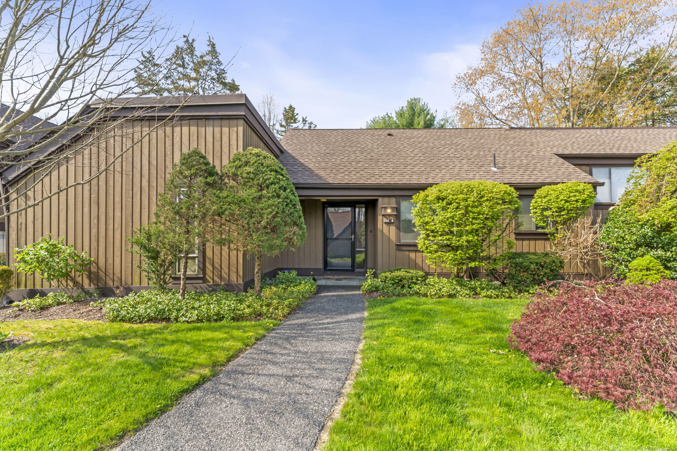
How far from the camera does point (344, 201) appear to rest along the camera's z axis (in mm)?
9234

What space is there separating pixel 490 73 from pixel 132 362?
21.7 meters

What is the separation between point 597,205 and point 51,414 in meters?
11.9

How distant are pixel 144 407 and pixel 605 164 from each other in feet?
42.1

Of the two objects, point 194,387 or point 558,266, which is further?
point 558,266

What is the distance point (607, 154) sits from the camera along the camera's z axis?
9.20m

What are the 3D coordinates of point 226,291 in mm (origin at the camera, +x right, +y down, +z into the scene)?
(-2369, 1400, 6047)

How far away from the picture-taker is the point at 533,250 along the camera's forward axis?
313 inches

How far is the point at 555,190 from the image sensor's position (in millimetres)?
7438

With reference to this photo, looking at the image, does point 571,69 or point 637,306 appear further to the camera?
point 571,69

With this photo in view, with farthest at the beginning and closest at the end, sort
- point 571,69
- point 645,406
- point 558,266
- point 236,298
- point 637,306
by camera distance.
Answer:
point 571,69 → point 558,266 → point 236,298 → point 637,306 → point 645,406

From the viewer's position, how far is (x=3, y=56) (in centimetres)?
281

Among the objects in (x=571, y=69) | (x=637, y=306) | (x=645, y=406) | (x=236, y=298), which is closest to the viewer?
(x=645, y=406)

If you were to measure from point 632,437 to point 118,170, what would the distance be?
8.41m

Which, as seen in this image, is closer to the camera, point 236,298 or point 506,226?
point 236,298

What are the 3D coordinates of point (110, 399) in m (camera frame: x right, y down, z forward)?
(-1.93, 1.48, 2.43)

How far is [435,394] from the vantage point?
8.31 ft

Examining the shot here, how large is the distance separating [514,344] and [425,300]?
7.91 ft

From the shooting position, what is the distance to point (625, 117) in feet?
52.5

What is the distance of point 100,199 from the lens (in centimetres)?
638

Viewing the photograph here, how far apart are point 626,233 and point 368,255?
20.2 feet

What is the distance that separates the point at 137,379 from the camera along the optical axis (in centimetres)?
275

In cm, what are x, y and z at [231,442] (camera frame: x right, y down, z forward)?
(-74, 150, 198)
